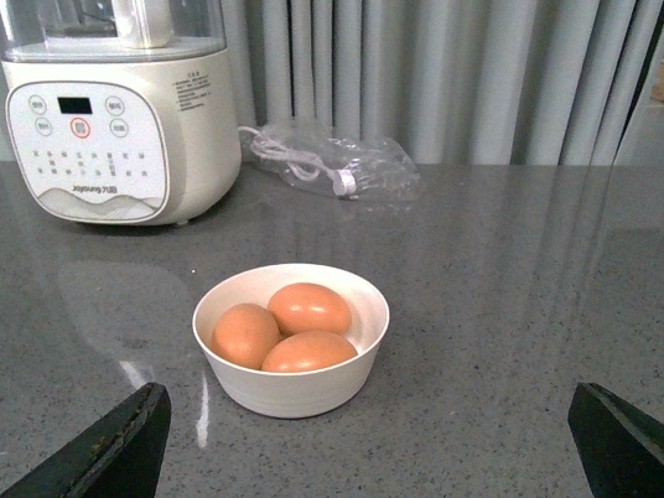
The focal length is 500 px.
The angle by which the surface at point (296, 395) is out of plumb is 15 degrees.
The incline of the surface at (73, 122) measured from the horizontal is 90 degrees.
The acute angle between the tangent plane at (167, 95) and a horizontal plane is 80 degrees.
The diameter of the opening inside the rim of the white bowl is 0.11 meters.
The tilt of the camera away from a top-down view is 64 degrees.
